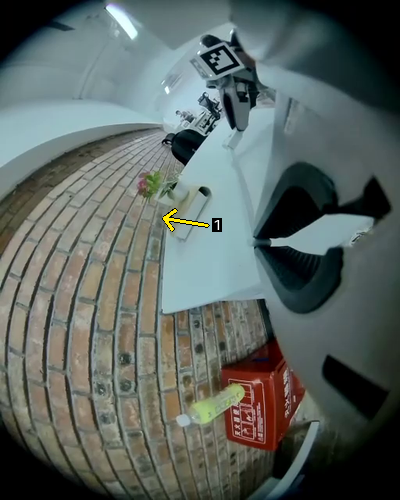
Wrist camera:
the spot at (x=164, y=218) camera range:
17in.
